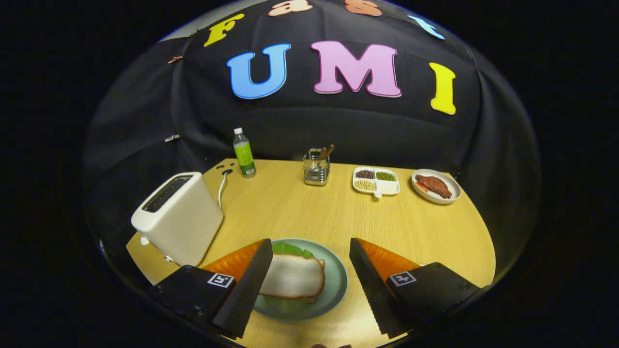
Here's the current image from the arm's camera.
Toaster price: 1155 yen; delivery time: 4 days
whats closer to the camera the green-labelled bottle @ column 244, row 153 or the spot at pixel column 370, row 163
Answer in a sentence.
Between the green-labelled bottle @ column 244, row 153 and the spot at pixel column 370, row 163, the lens is nearest to the green-labelled bottle @ column 244, row 153.

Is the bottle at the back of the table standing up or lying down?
Standing upright

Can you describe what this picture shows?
A two-jawed gripper reaches over a wooden table with a plate of food, a white toaster, a bottle, a metal holder and dishes of food, in front of a black cloth with colourful letters on it.

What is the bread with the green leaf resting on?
It is resting on a round green-grey plate.

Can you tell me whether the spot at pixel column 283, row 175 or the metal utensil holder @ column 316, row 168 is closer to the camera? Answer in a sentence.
Between the spot at pixel column 283, row 175 and the metal utensil holder @ column 316, row 168, the one that comes first in depth is the metal utensil holder @ column 316, row 168.

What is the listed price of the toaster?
The toaster is listed at 1155 yen.

